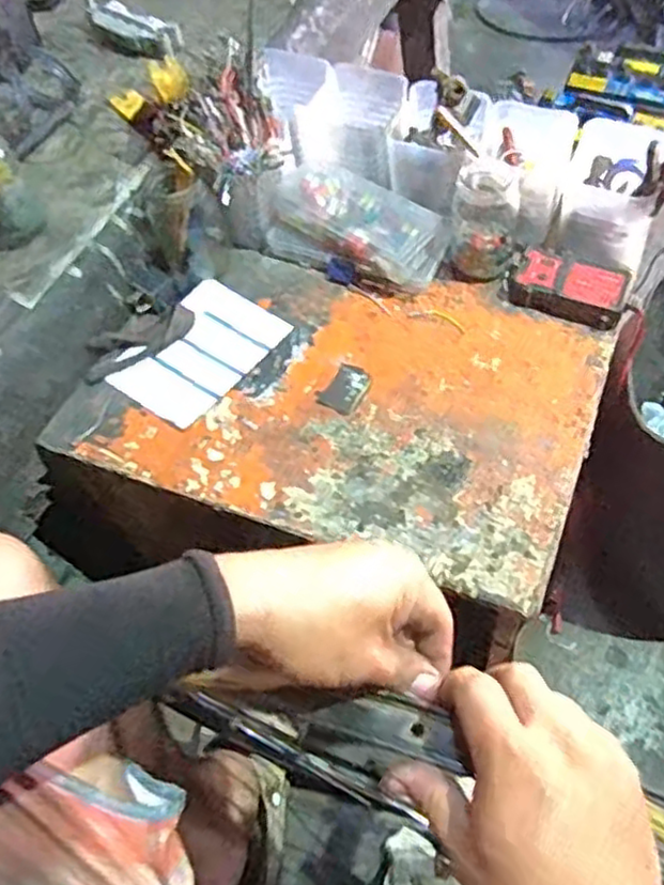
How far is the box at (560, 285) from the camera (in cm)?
70.3
